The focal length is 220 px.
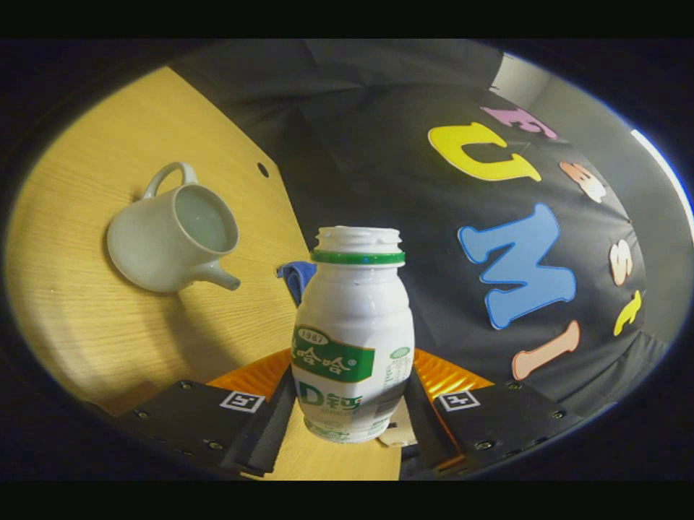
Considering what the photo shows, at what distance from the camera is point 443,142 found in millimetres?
516

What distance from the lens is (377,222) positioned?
21.69 inches

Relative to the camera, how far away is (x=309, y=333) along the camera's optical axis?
0.089 meters

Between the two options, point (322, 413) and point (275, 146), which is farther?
point (275, 146)

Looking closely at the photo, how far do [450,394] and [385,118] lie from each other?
2.375 ft

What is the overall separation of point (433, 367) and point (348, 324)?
6.7cm

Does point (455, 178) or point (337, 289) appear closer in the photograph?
point (337, 289)

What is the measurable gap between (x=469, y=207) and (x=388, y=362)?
0.576m

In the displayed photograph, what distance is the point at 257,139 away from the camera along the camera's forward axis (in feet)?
1.643

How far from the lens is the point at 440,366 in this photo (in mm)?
103

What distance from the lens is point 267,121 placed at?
46.5 cm

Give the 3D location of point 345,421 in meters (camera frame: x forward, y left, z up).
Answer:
(0.085, -0.001, -0.098)

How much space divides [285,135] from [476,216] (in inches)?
23.46

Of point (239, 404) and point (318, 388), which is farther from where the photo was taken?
point (318, 388)

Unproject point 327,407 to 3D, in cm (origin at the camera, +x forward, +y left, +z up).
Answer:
(8.6, 0.9, -8.5)

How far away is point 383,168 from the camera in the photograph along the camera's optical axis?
1.823 ft

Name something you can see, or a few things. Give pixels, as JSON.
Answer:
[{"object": "wooden table", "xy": [89, 339]}, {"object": "white water bottle", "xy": [355, 325]}, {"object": "blue coaster", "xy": [296, 278]}, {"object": "white teapot", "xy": [172, 235]}]

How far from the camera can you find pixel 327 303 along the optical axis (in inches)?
3.44
